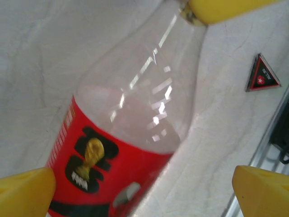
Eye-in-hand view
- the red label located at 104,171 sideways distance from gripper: left by 0.017m
